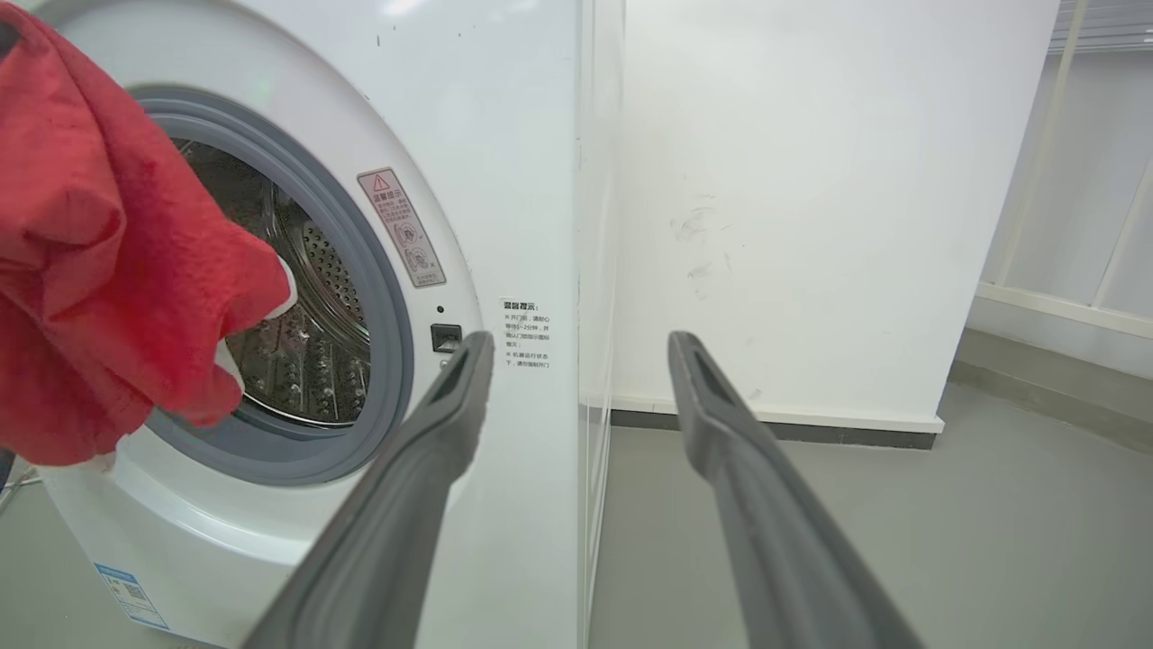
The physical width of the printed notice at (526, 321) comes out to 0.03 metres.
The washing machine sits 0.26 metres from the camera.
